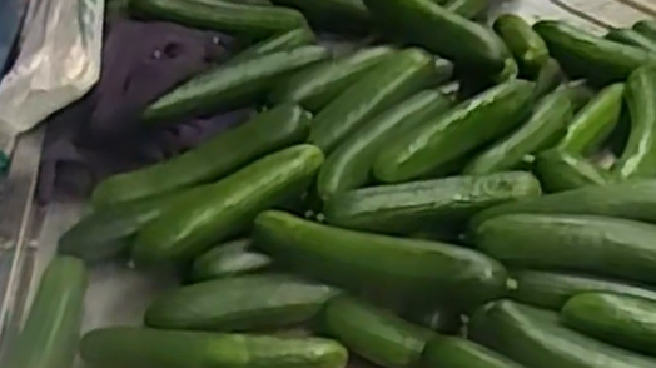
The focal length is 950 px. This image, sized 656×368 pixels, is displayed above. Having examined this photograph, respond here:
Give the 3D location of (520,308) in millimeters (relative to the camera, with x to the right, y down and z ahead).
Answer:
(104, 67, 507)

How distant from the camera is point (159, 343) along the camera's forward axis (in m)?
0.549

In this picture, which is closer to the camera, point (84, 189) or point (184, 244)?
point (184, 244)

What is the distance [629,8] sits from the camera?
0.858 m

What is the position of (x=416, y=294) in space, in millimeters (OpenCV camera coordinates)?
(52, 65, 551)

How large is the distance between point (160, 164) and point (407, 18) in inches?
8.45

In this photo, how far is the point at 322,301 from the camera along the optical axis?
57.5cm

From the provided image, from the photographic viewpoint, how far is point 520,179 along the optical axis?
594 millimetres

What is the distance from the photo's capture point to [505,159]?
2.067 feet

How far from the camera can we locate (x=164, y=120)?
66.9cm

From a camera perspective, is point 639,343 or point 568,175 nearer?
point 639,343

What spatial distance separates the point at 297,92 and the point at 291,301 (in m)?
0.182

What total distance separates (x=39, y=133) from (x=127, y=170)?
0.082 m

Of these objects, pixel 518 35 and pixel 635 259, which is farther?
pixel 518 35

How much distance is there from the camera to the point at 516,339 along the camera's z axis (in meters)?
0.508

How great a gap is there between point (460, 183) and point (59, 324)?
25.1cm

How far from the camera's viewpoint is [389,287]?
1.829 feet

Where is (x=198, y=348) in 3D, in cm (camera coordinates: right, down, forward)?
(-7.3, 9.3, 54.3)

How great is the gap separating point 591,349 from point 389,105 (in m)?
0.245

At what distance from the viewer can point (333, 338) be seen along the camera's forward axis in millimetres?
553

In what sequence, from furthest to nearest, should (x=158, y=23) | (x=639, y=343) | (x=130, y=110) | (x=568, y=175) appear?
(x=158, y=23), (x=130, y=110), (x=568, y=175), (x=639, y=343)

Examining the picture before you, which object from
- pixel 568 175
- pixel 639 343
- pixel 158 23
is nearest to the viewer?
pixel 639 343

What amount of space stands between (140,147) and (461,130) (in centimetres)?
22.4
